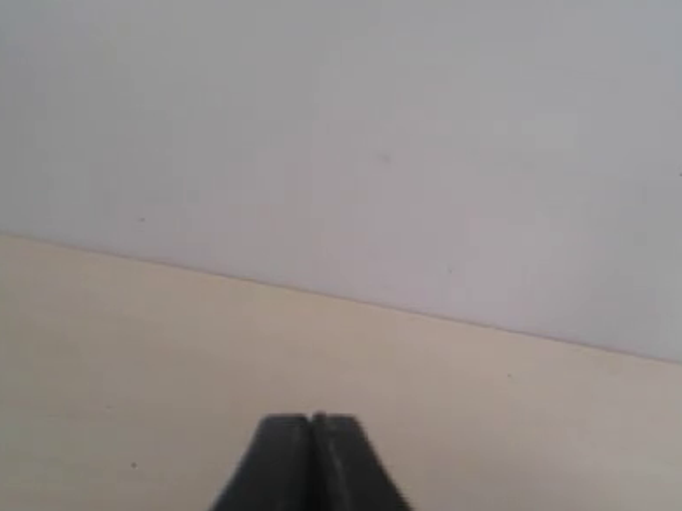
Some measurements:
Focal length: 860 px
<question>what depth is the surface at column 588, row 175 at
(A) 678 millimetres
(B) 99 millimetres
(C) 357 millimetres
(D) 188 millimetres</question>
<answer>A</answer>
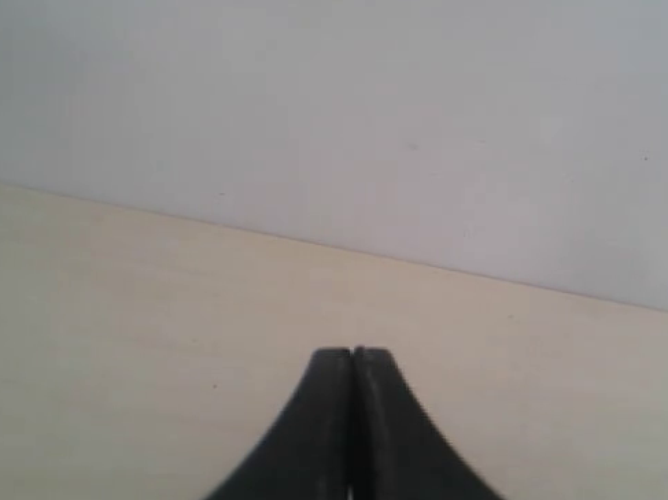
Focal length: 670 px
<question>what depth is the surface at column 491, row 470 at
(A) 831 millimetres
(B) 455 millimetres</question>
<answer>B</answer>
